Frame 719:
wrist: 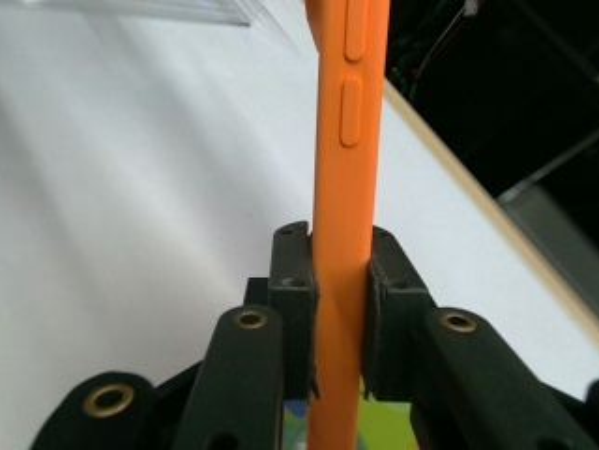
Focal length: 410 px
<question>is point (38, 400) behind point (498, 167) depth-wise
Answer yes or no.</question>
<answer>no</answer>
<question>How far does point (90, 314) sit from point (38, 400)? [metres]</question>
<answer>about 0.032 meters</answer>
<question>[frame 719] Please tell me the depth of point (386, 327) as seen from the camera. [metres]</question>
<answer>about 0.074 meters</answer>
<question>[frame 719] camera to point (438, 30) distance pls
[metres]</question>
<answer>about 1.388 meters</answer>
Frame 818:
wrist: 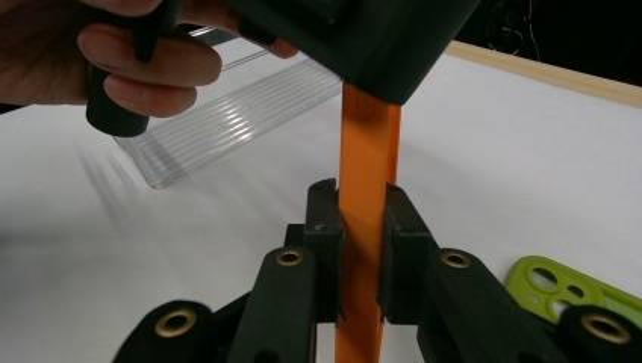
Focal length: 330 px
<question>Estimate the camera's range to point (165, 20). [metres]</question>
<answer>about 0.110 meters</answer>
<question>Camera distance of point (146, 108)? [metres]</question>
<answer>about 0.128 meters</answer>
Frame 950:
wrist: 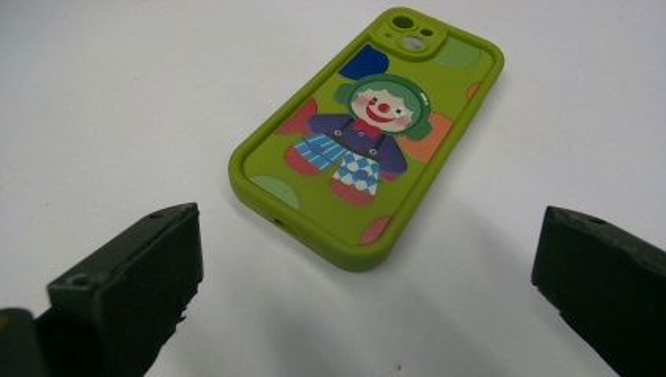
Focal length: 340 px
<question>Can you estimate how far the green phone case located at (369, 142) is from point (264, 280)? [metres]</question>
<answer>about 0.073 meters</answer>
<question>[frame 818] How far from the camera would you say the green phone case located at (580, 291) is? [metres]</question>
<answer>about 0.167 meters</answer>
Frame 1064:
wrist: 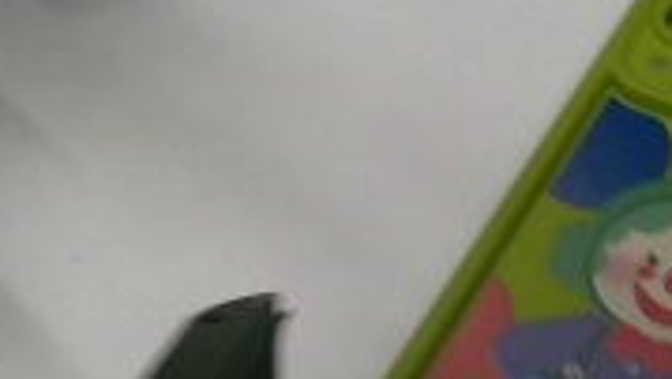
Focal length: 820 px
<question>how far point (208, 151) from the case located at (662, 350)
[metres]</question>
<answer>about 0.118 meters</answer>
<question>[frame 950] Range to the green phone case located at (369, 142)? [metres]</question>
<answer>about 0.151 meters</answer>
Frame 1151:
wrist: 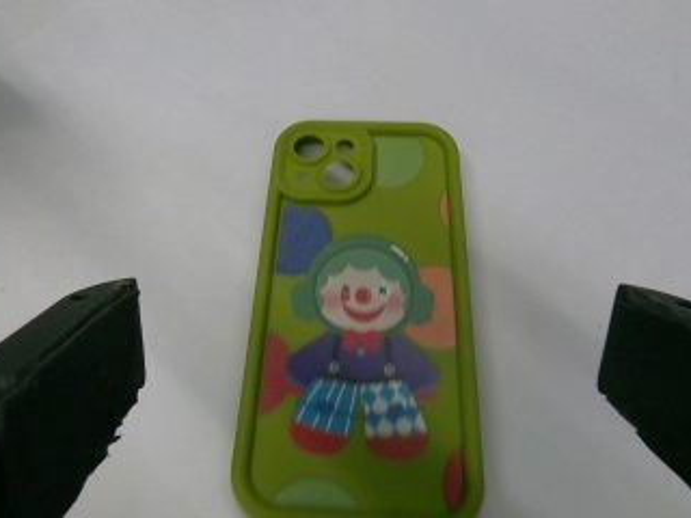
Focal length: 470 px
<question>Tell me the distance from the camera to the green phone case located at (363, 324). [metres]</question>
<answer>about 0.162 meters</answer>
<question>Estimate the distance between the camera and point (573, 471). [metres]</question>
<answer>about 0.149 meters</answer>
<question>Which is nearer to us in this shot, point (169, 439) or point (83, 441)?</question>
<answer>point (83, 441)</answer>
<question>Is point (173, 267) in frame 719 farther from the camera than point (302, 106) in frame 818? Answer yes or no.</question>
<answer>no</answer>
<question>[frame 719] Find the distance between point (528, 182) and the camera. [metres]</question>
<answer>about 1.306 meters</answer>
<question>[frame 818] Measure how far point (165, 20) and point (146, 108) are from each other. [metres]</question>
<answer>about 0.035 meters</answer>
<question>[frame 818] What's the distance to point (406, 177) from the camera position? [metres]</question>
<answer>about 0.254 meters</answer>
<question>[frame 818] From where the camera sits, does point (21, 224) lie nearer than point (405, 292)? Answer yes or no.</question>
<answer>no</answer>
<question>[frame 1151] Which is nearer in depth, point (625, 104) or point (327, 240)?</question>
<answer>point (327, 240)</answer>
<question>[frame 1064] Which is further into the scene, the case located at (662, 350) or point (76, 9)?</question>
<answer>point (76, 9)</answer>
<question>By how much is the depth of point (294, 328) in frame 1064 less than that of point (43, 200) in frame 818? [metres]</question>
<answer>0.099 meters</answer>
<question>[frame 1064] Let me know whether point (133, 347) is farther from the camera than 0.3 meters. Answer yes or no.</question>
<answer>no</answer>
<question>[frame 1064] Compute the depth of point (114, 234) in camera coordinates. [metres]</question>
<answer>about 0.199 meters</answer>
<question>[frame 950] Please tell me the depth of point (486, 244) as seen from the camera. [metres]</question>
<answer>about 0.137 meters</answer>
